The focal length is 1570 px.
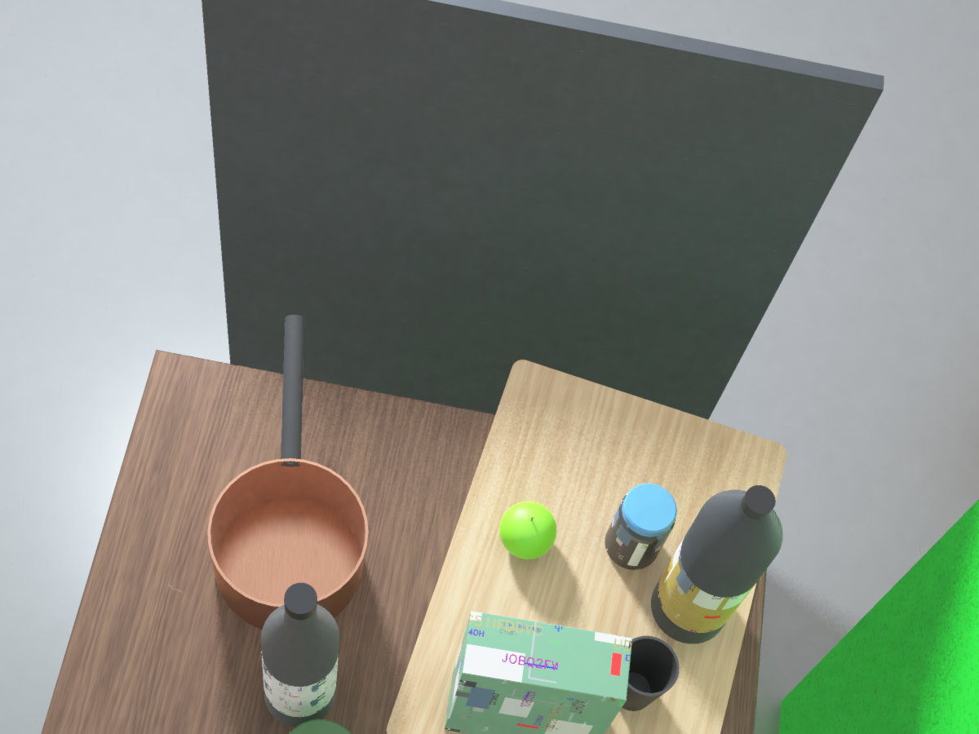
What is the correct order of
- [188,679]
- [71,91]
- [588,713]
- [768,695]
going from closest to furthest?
[588,713]
[188,679]
[768,695]
[71,91]

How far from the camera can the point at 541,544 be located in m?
1.741

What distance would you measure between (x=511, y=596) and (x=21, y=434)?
1.291 metres

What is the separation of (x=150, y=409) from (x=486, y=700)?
548 mm

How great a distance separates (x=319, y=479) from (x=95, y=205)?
1.417 m

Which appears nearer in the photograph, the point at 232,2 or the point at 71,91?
the point at 232,2

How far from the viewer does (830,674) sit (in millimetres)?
2385

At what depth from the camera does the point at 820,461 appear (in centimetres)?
287.6

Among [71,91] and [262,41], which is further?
[71,91]

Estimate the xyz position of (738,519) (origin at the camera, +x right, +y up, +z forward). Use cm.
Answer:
(24.3, -14.9, 152.4)

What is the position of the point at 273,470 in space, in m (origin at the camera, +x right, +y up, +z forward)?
(-0.237, -0.113, 1.720)

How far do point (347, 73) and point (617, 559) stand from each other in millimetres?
654

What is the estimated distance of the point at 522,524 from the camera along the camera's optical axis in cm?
173.9

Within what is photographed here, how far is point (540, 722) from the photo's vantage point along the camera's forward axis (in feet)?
5.278

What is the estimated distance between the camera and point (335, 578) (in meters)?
1.745

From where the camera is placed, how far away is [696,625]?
5.589 ft

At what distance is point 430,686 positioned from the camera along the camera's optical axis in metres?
1.702
